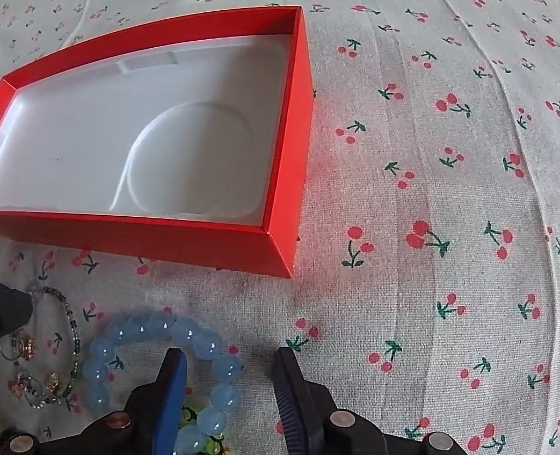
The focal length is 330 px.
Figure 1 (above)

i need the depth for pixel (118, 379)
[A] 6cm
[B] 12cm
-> B
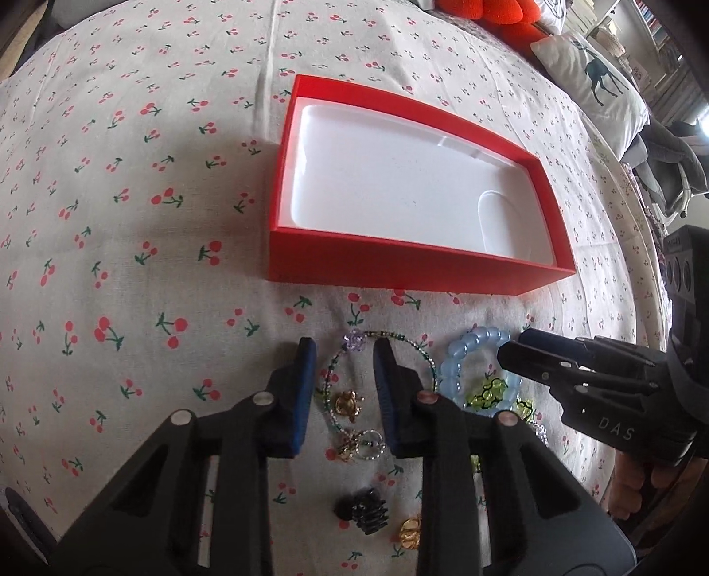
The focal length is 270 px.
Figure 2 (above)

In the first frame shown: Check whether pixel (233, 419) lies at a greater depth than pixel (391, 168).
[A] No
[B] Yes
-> A
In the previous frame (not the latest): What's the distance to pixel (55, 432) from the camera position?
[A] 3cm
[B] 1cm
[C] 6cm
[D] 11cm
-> D
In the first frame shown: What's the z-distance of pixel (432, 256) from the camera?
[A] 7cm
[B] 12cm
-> B
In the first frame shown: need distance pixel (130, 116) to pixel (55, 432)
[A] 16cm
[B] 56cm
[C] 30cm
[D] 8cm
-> A
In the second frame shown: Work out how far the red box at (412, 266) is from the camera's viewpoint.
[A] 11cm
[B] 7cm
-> A
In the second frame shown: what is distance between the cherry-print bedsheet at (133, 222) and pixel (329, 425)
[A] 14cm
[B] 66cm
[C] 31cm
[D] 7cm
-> A
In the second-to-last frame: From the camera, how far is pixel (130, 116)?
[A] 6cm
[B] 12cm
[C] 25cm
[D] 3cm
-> B
